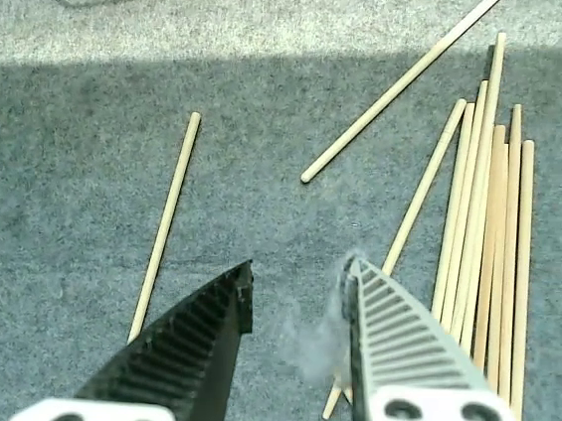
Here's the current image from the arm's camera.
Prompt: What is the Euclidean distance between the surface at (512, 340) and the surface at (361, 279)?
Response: 0.168 m

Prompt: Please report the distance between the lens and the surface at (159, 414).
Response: 0.073 m

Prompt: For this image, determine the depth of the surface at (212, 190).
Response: 0.262 m

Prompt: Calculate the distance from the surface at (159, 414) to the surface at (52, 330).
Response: 0.240 m

